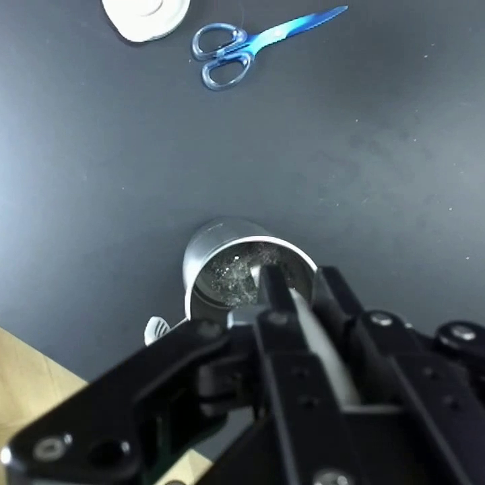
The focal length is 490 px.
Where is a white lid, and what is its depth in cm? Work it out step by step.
Pixel: (133, 22)
Endpoints: (111, 21), (181, 21)
Size in pixels = 181 - 111 = 70 px
Real size ≈ 6.9 cm
Distance from the camera = focal length × real size / size in pixels = 490 × 6.9 / 70 = 48.3 cm
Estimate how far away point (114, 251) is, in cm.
52.0
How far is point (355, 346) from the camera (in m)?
0.128
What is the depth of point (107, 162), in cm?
51.0
